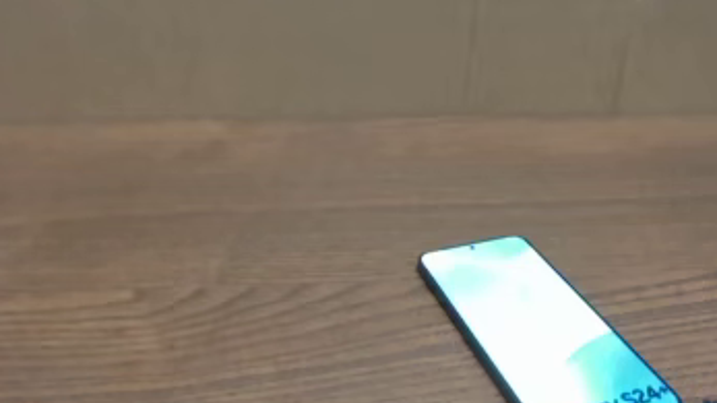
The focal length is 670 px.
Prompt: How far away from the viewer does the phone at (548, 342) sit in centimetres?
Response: 34.5

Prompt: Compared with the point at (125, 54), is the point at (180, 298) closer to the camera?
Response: Yes

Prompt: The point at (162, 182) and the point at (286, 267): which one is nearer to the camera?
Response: point at (286, 267)

